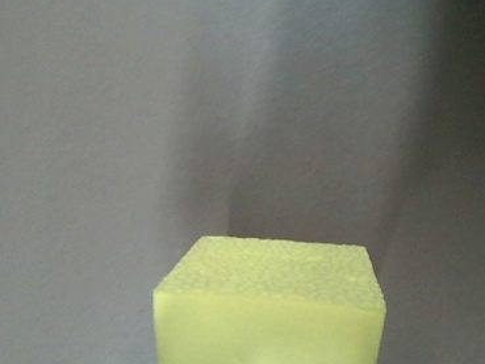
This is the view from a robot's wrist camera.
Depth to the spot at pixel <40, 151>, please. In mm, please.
222mm
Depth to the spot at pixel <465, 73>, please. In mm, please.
205mm
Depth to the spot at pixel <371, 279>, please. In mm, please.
136mm
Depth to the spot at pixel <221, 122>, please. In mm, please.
214mm
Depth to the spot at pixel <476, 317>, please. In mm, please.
209mm
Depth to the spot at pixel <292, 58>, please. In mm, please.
211mm
